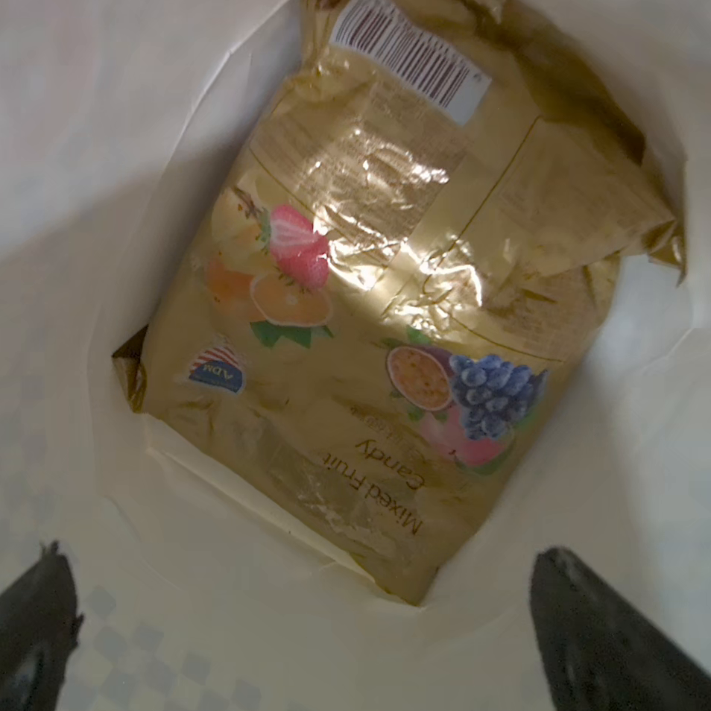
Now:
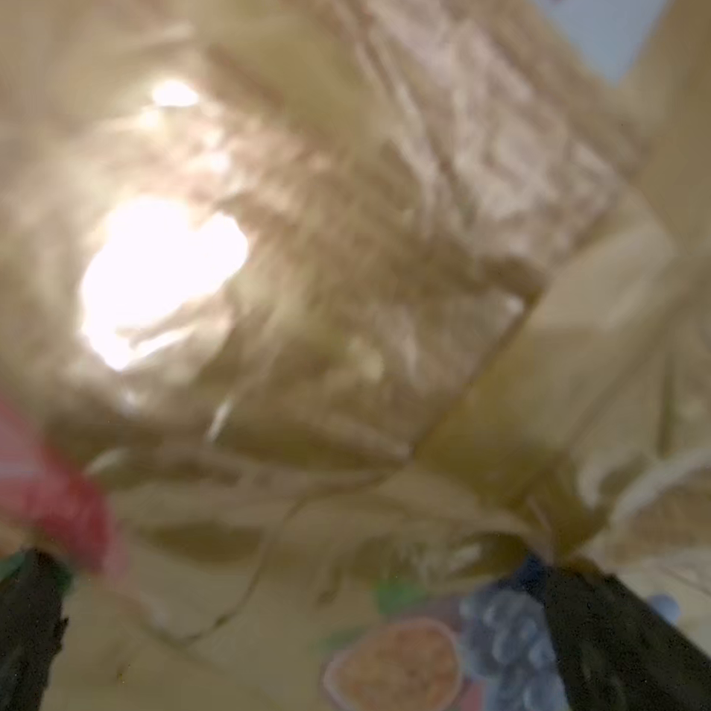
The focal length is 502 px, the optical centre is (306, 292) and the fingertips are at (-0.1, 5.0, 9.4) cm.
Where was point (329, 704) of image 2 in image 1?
[389, 382]
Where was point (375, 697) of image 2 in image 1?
[409, 385]
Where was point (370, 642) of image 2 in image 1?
[406, 354]
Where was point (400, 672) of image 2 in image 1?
[422, 381]
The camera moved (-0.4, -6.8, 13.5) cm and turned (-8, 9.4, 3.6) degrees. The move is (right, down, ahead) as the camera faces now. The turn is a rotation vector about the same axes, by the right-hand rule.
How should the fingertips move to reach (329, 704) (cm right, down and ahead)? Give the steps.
Same point in image 1: (389, 382)
Lens distortion: small
Without the rotation = (389, 382) rotated by (8, -9.4, -3.6) degrees = (308, 307)
Shift in y = 307 - 704 = -397 px
Pixels from centre = 307 - 292 = 15 px
Depth = (focal length * move down - pixels from centre * move ahead) / shift = (502 * (-6.8) - 15 * 13.5) / (-397) = (-3413.6 - 202.5) / (-397) = -3616.1 / (-397) = 9.1 cm
Right of the camera ≈ 0.4 cm
Down from the camera ≈ 7.0 cm
From the fingertips = (right, down, depth) - fingertips = (0.4, 7.0, 9.1) - (-0.1, 5.0, 9.4) = (0.5, 2.0, -0.3) cm
Between the fingers? maybe
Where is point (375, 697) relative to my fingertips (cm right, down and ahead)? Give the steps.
Same point in image 1: (409, 385)
Lens distortion: small
Without the rotation = (409, 385) rotated by (8, -9.4, -3.6) degrees = (328, 309)
Shift in y = 309 - 697 = -388 px
Pixels from centre = 309 - 292 = 17 px
Depth = (focal length * move down - pixels from centre * move ahead) / shift = (502 * (-6.8) - 17 * 13.5) / (-388) = (-3413.6 - 229.5) / (-388) = -3643.1 / (-388) = 9.4 cm
Right of the camera ≈ 1.3 cm
Down from the camera ≈ 7.1 cm
From the fingertips = (right, down, depth) - fingertips = (1.3, 7.1, 9.4) - (-0.1, 5.0, 9.4) = (1.4, 2.1, 0.0) cm
Between the fingers? maybe
